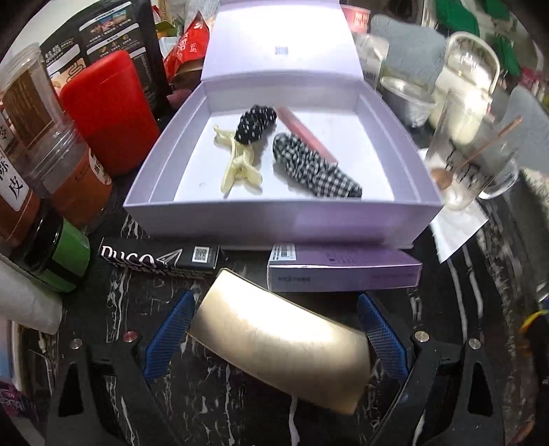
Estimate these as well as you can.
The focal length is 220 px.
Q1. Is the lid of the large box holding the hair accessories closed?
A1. No, the lid is open, so the things inside can be seen.

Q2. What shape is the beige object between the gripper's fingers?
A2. A rectangular block

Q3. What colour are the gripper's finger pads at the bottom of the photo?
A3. Blue

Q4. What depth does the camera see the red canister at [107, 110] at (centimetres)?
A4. approx. 15.3 centimetres

